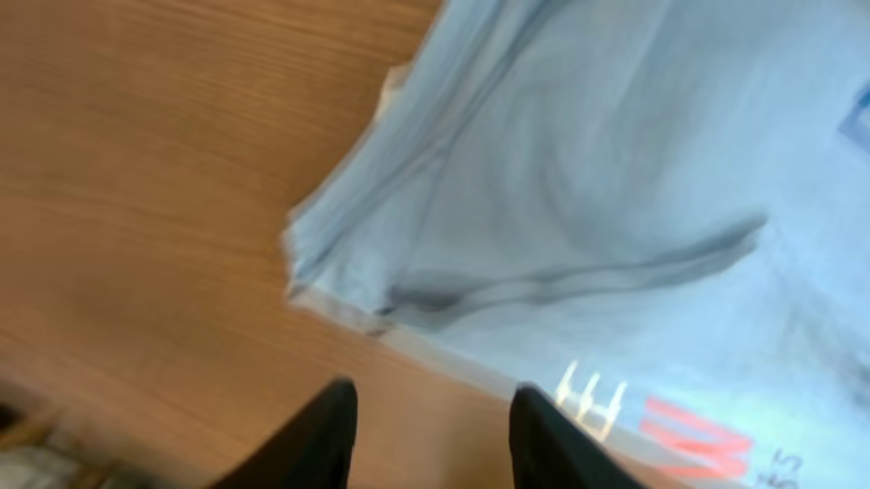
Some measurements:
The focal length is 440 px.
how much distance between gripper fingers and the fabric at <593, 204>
It measures 5.6 in.
